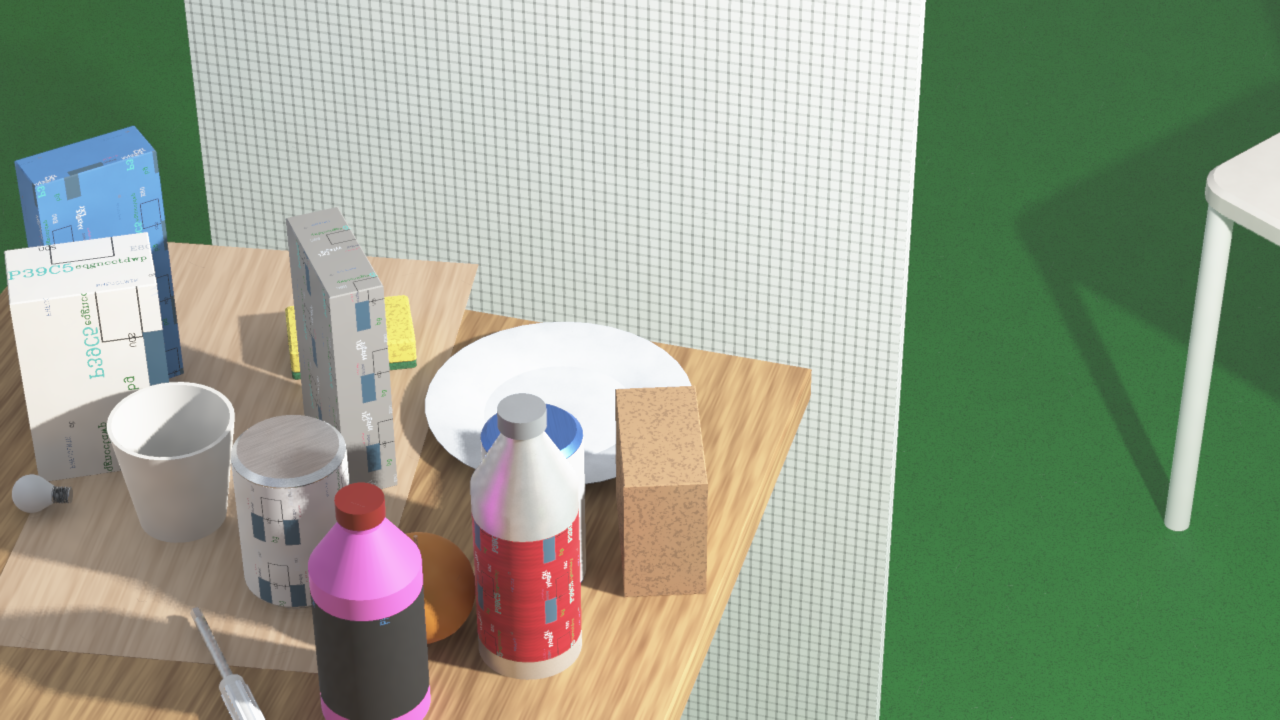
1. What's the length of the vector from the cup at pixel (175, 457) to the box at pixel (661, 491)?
0.32 m.
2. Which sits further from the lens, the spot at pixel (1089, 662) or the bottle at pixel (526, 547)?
The spot at pixel (1089, 662).
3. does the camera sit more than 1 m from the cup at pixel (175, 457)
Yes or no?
Yes.
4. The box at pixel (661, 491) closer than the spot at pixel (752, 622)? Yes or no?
Yes.
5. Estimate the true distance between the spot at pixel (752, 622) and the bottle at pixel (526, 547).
0.93 m.
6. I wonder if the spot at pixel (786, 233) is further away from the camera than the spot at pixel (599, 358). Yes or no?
Yes.
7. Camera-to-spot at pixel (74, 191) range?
1.93 m.
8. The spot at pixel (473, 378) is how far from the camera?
2.04 m.
